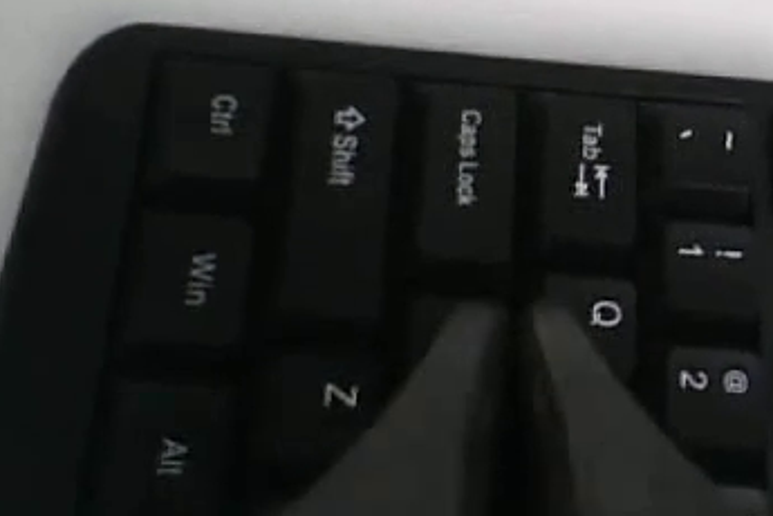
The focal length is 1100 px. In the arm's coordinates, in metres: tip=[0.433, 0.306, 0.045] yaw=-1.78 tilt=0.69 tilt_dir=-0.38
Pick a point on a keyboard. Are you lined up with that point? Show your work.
Keyboard: pixel (261, 216)
Going straight down, the gripper lands at: (444, 460)
Gap right in the picture ≈ -0.031 m
Gap up in the picture ≈ 0.033 m
Picture right, in the arm's axes = (cos(yaw), sin(yaw)) = (cos(-1.78), sin(-1.78)) = (-0.208, -0.978)
Picture up, in the arm's axes = (-sin(yaw), cos(yaw)) = (0.978, -0.208)
Move = gap right × picture right + gap up × picture up = -0.031 × (-0.208, -0.978) + 0.033 × (0.978, -0.208) = (0.039, 0.023) m
Target = tip + move = (0.433, 0.306) + (0.039, 0.023) = (0.472, 0.329) m
Distance to move = √(0.039² + 0.023²) = 0.045 m
Lined up (within 0.02 m)? 0.045 ≥ 0.02, so no
